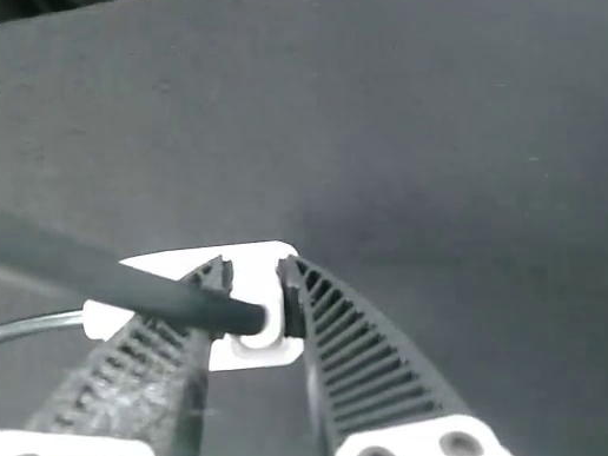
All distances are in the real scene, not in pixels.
The direct distance between pixel <141, 33> and pixel <165, 356> works out to 22.4 cm.
Along the camera's viewing axis, pixel <528, 417> is 18.8 cm out.
Of pixel <1, 401> and pixel <141, 33>, the camera is farther from pixel <141, 33>.
Pixel <455, 33> lies at roughly 24.5 cm from the camera.
The camera's distance to pixel <165, 356> comes out to 9.7 cm.
The distance separating pixel <1, 401> and pixel <603, 213> is roughly 24.8 cm.
Pixel <284, 394> has a depth from the camera of 20.2 cm.
Pixel <603, 213> is at a depth of 20.7 cm.
